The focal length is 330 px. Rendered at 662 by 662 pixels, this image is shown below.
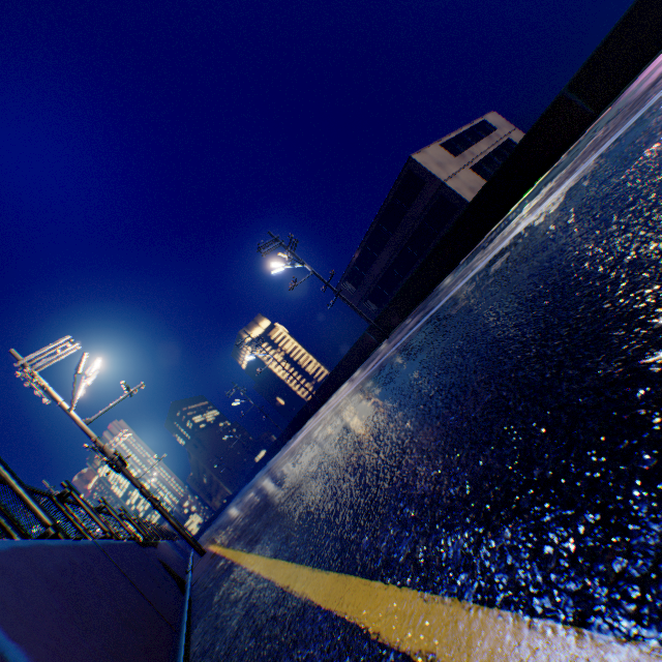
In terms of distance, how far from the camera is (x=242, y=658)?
163cm

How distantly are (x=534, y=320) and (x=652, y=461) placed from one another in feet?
4.08

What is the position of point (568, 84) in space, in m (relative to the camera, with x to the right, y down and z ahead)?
(6.86, -7.13, 9.57)

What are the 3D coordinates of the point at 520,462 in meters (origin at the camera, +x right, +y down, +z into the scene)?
(0.56, 0.39, 0.98)

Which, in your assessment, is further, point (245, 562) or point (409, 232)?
point (409, 232)

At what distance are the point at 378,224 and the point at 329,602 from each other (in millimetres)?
29519

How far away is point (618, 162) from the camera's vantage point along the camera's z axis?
116 inches

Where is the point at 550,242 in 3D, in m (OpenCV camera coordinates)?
(1.86, -0.75, 2.80)

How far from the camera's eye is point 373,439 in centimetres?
282

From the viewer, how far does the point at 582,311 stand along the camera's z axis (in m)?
1.37

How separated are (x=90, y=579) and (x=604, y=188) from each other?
5015 mm

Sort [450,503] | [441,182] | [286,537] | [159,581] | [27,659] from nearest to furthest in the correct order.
[450,503], [27,659], [286,537], [159,581], [441,182]

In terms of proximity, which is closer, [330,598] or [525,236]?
[330,598]

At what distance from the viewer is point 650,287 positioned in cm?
110

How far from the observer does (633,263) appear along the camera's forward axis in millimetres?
1318

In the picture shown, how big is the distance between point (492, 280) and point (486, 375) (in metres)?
2.46

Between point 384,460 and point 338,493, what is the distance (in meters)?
0.57

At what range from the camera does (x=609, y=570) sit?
0.57m

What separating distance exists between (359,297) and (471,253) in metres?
22.0

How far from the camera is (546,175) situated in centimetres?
992

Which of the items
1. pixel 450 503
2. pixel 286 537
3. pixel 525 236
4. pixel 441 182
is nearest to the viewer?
pixel 450 503

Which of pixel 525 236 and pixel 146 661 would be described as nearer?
pixel 146 661

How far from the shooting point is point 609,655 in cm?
49
